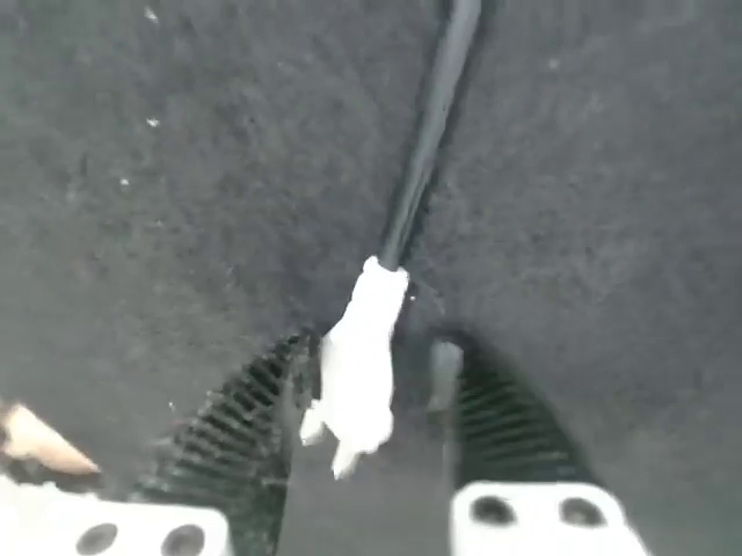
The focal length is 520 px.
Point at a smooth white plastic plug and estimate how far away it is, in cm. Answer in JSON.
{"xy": [354, 402], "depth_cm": 12.5}
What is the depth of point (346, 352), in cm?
12.0
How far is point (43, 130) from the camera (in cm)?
11.0
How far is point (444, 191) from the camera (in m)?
0.099
